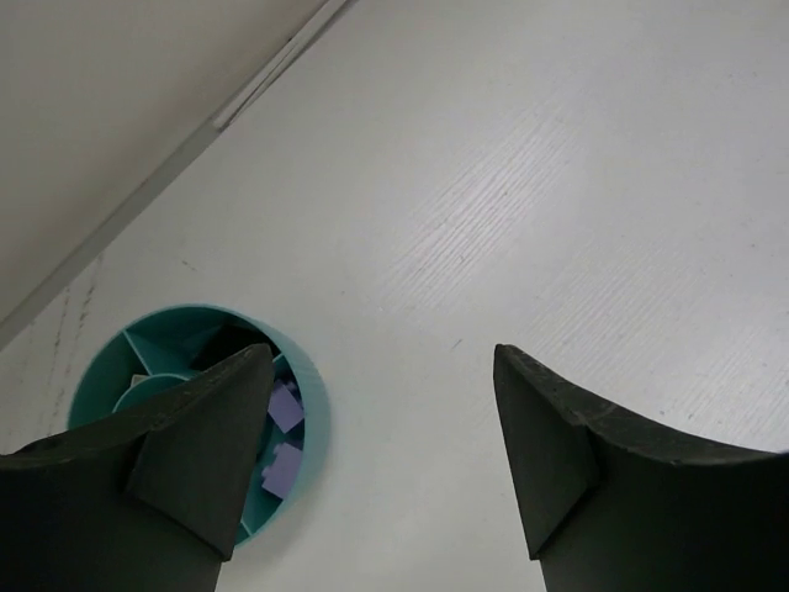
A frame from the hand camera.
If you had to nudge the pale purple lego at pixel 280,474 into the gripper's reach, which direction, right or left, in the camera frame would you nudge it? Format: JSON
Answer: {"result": "right"}
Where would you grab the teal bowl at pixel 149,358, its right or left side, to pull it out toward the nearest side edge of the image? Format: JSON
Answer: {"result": "left"}
